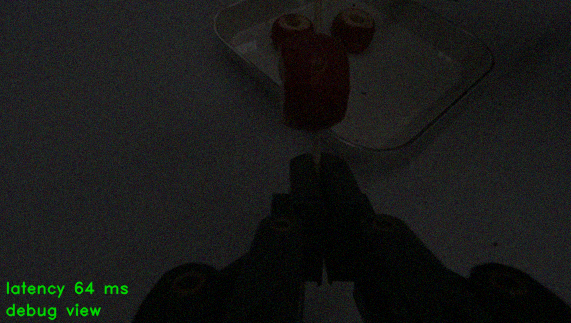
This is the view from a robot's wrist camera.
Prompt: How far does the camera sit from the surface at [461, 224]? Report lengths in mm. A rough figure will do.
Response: 144 mm

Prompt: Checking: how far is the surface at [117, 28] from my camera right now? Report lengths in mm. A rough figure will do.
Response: 202 mm

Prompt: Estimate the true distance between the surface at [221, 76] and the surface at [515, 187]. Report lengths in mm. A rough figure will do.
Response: 183 mm

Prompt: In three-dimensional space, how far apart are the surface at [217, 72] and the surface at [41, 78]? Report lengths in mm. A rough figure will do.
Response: 102 mm

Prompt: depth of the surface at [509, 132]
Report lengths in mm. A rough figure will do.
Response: 183 mm

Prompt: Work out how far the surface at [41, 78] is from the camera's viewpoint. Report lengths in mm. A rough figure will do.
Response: 171 mm

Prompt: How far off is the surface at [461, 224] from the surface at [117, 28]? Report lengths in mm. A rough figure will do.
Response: 246 mm

